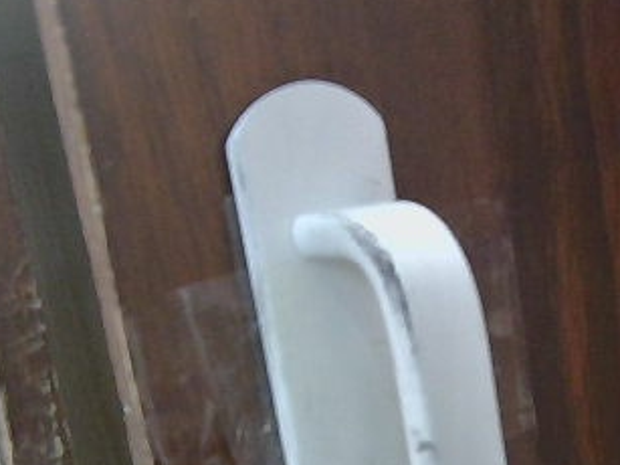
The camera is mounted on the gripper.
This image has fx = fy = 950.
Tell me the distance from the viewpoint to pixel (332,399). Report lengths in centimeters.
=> 16.2
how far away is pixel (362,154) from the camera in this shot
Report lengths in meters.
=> 0.170
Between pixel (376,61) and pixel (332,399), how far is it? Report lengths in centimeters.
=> 9.0
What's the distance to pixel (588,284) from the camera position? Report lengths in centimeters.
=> 24.6
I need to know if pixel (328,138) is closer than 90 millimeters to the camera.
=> no
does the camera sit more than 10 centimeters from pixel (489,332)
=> yes
